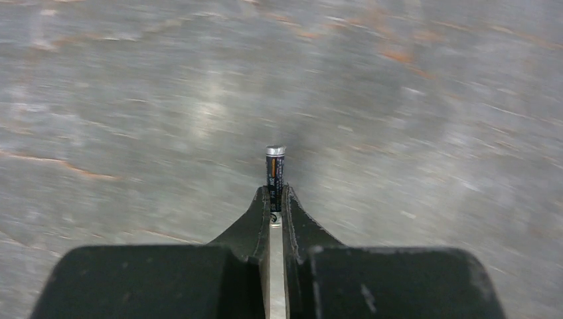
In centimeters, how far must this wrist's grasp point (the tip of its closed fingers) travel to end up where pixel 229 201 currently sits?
3.1

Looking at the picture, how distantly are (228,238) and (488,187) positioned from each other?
155 mm

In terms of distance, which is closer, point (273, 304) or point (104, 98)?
point (104, 98)

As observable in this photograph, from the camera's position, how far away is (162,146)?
0.513 ft

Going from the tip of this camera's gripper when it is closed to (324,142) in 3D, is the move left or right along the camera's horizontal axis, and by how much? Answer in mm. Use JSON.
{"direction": "right", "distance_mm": 25}

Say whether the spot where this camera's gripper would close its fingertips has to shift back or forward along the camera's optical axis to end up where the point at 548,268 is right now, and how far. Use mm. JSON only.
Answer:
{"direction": "forward", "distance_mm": 22}

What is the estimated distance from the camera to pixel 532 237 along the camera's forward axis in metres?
0.17

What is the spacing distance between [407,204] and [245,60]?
0.12 meters

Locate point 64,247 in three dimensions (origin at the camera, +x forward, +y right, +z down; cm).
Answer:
(17.0, -12.9, 5.2)

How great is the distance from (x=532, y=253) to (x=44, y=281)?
29.6 cm

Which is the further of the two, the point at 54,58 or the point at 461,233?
the point at 461,233

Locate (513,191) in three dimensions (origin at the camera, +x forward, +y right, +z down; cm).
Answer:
(16.1, 13.3, 1.8)

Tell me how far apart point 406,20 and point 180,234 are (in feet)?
0.55

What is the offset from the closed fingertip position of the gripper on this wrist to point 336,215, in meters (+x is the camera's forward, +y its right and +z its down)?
(0.015, 0.034, 0.015)

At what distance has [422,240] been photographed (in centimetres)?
16.8

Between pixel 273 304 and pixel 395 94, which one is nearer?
pixel 395 94

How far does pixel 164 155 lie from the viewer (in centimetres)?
15.7

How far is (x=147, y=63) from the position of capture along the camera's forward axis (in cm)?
14.7

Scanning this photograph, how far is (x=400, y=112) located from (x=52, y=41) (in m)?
0.18

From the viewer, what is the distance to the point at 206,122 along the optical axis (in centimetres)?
15.4

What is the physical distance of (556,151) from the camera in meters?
0.16

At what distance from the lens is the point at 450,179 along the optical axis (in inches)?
6.30

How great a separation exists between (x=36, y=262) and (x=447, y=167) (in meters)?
0.25

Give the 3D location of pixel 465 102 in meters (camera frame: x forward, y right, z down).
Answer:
(0.151, 0.098, -0.030)

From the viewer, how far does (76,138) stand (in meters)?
0.16
